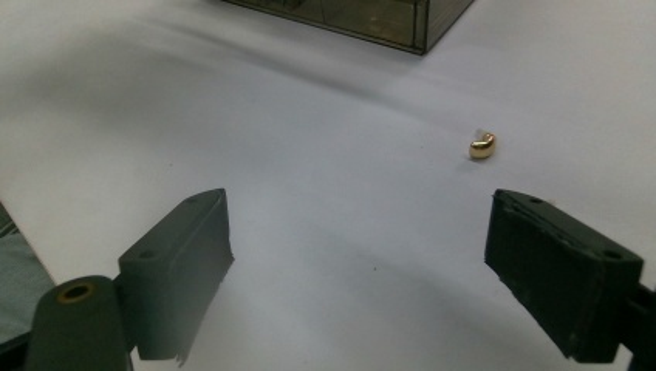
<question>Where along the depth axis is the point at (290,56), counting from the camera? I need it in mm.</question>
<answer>About 233 mm.</answer>
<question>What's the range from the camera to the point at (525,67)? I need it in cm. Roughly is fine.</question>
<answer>About 19 cm.</answer>
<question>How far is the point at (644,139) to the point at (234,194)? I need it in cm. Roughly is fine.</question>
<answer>About 19 cm.</answer>
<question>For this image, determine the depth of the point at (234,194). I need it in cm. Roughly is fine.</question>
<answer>About 17 cm.</answer>
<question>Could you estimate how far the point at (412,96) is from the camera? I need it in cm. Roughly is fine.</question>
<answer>About 19 cm.</answer>
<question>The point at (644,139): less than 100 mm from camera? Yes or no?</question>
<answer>No.</answer>
